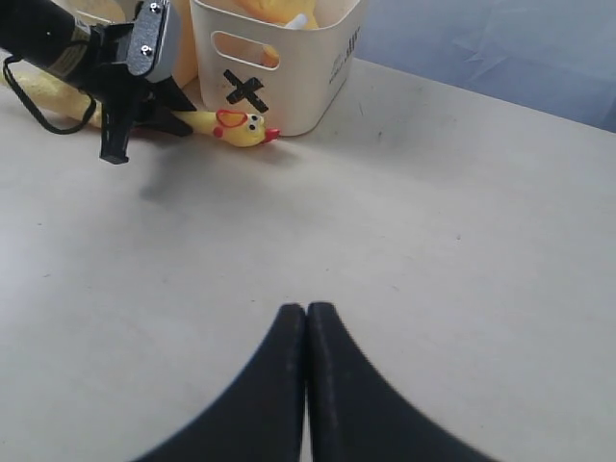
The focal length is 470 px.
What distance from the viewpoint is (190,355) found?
0.372 metres

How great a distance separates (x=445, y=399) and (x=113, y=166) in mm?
400

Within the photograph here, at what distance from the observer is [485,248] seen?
48.7 cm

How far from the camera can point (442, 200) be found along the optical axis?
20.98 inches

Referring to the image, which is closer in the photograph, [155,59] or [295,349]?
[295,349]

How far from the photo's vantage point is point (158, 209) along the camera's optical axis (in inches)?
18.86

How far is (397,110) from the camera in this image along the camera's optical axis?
2.150 ft

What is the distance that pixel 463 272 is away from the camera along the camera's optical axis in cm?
46.1

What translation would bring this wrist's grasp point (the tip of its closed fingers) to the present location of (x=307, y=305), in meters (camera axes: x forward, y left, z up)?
(0.295, -0.001, -0.051)

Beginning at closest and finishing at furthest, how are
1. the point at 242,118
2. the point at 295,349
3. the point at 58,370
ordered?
1. the point at 295,349
2. the point at 58,370
3. the point at 242,118

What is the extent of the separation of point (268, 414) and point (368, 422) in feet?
0.048

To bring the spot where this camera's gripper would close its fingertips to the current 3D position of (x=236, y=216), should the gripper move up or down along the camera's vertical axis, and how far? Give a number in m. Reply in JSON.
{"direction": "up", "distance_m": 0.026}

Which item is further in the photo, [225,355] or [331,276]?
[331,276]

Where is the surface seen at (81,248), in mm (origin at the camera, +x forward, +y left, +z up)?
(435, 205, -35)

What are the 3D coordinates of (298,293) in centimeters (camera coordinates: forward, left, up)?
(42.4, 0.7, -7.4)

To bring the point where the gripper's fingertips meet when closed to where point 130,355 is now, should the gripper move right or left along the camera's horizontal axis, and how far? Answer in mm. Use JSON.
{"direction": "left", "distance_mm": 135}

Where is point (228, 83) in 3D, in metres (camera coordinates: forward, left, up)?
(0.549, 0.090, 0.147)

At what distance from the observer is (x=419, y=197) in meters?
0.532

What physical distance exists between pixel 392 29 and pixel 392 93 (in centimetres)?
20.6

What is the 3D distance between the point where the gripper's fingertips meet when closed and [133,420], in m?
0.271

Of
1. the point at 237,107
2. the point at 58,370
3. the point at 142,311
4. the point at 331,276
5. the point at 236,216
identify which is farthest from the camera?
the point at 237,107

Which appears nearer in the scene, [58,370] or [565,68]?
[58,370]

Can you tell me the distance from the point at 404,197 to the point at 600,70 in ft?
1.403

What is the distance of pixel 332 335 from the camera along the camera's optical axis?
0.097 meters

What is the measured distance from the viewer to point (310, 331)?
0.325ft

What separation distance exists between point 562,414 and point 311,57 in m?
0.396

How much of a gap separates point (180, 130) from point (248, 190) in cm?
11.0
